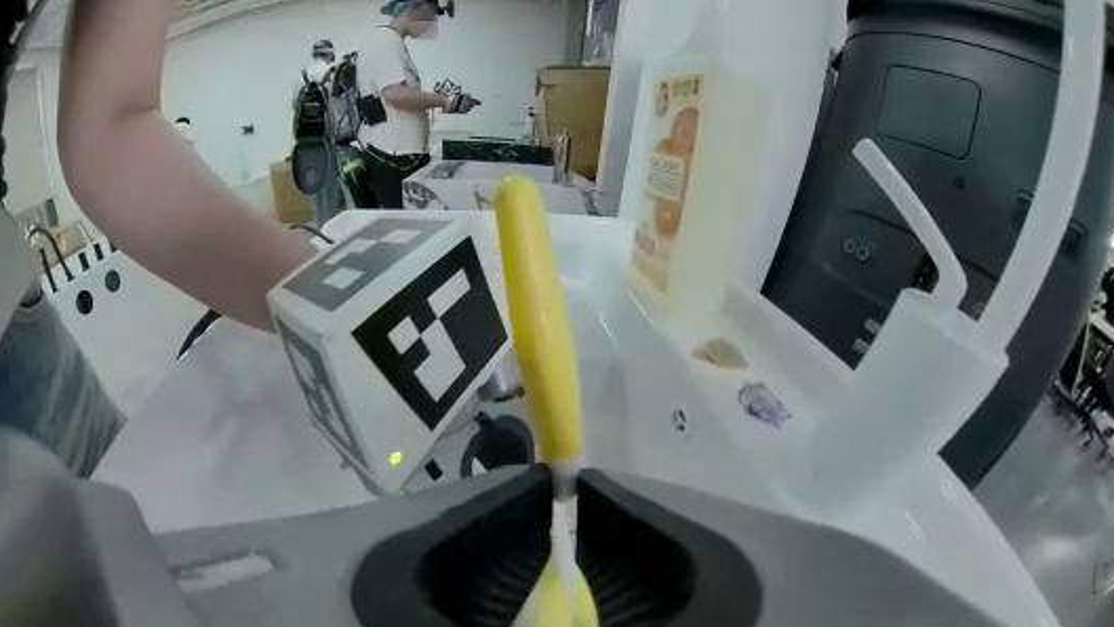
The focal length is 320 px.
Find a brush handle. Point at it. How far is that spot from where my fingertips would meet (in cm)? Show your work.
Where the fingertips would meet: pixel (538, 460), depth ≈ 10.7 cm
Brush handle: pixel (544, 348), depth ≈ 10.0 cm
Ahead = object depth - fingertip depth = 10.0 - 10.7 = -0.7 cm
Right of the fingertips ≈ 0.3 cm
Down from the fingertips ≈ -4.1 cm
Distance = √(ahead² + right² + down²) = √((-0.7)² + 0.3² + (-4.1)²) = 4.2 cm
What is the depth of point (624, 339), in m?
0.323
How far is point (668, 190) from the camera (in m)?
0.250
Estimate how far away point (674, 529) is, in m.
0.064
